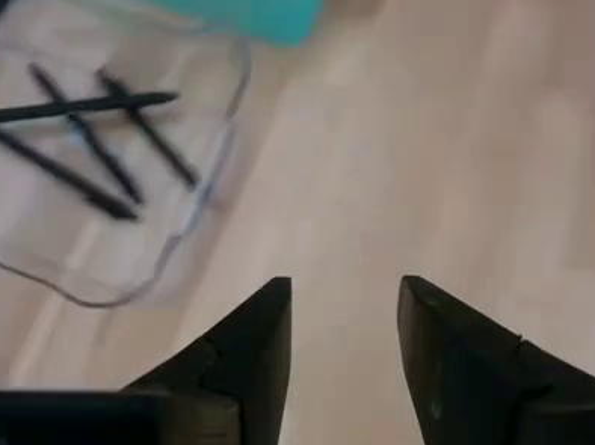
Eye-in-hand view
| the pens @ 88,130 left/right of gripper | Left |
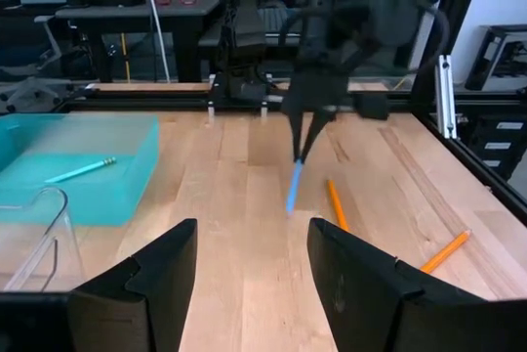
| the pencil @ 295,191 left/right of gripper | Right |
